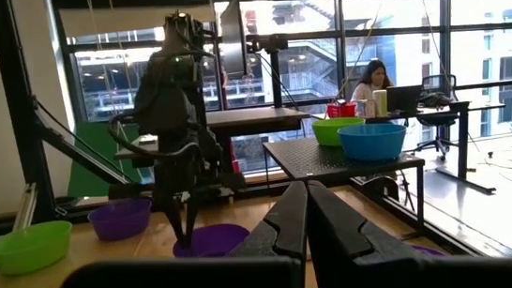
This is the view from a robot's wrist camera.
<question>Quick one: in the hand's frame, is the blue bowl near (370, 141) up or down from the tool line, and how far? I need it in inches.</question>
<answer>It's 4.5 inches down.</answer>
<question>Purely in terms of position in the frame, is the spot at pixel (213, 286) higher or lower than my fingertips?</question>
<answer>In the frame, the spot at pixel (213, 286) appears lower than the fingertips.</answer>
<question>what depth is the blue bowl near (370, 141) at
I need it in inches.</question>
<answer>Its depth is about 19.4 inches.</answer>
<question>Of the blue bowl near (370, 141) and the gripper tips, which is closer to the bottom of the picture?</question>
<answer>The gripper tips are closer to the bottom edge than the blue bowl near (370, 141).</answer>
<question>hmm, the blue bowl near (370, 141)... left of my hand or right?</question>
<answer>For the blue bowl near (370, 141), it's right.</answer>
